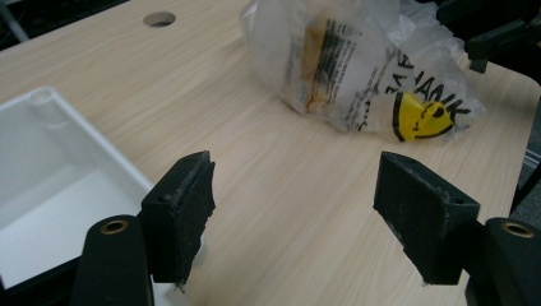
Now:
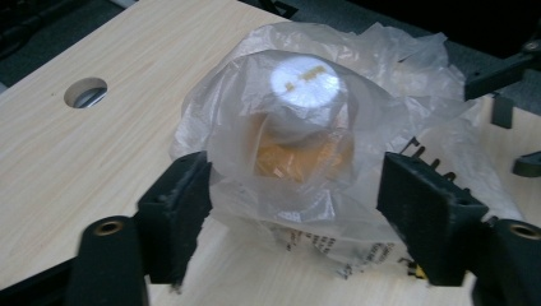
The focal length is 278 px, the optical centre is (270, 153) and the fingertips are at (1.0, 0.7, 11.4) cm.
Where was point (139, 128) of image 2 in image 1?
[199, 42]
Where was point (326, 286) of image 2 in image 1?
[332, 141]
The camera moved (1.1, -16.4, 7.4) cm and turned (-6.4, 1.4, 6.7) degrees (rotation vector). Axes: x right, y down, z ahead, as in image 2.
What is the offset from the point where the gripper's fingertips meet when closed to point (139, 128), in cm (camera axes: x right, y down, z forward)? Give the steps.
In image 1: (199, 42)
Lens distortion: small
Corrected for the turn = (199, 42) rotated by (6.4, -1.4, -6.7) degrees = (173, 13)
Shift in y = 13 - 128 = -115 px
Pixels from centre = 13 - 153 = -140 px
Depth = (focal length · move down - pixels from centre · move ahead) / shift = (278 · (-16.4) - (-140) · 7.4) / (-115) = (-4559.2 - (-1036)) / (-115) = -3523.2 / (-115) = 30.6 cm
Right of the camera = (x - centre x) · depth / focal length = (139 - 270) · 30.6 / 278 = -14.4 cm
Down from the camera = (y - centre y) · depth / focal length = (128 - 153) · 30.6 / 278 = -2.8 cm
Offset = (right, down, depth) - fingertips = (-14.4, -2.8, 30.6) - (1.0, 0.7, 11.4) = (-15.4, -3.5, 19.2) cm
Between the fingers? no
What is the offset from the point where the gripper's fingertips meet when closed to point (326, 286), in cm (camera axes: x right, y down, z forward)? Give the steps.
In image 1: (332, 141)
Lens distortion: small
Corrected for the turn = (332, 141) rotated by (6.4, -1.4, -6.7) degrees = (322, 103)
Shift in y = 103 - 286 = -183 px
Pixels from centre = 103 - 153 = -50 px
Depth = (focal length · move down - pixels from centre · move ahead) / shift = (278 · (-16.4) - (-50) · 7.4) / (-183) = (-4559.2 - (-370)) / (-183) = -4189.2 / (-183) = 22.9 cm
Right of the camera = (x - centre x) · depth / focal length = (326 - 270) · 22.9 / 278 = 4.6 cm
Down from the camera = (y - centre y) · depth / focal length = (286 - 153) · 22.9 / 278 = 11.0 cm
Offset = (right, down, depth) - fingertips = (4.6, 11.0, 22.9) - (1.0, 0.7, 11.4) = (3.6, 10.3, 11.5) cm
Between the fingers? no
